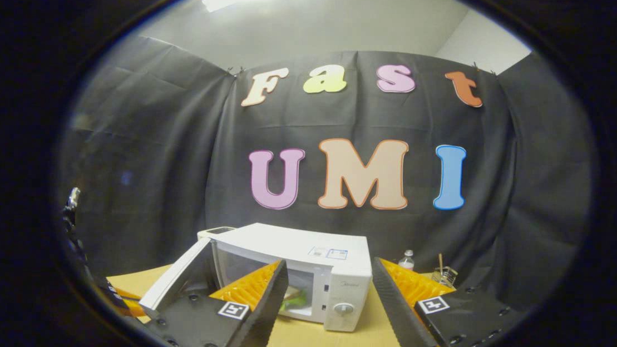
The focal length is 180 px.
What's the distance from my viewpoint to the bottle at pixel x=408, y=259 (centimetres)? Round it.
48
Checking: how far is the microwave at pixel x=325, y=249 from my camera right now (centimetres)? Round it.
42
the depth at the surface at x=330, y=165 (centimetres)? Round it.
76
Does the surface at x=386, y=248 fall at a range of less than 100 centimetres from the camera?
yes
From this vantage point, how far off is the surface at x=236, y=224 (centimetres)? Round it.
87
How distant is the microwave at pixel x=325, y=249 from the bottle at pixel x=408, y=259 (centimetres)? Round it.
33
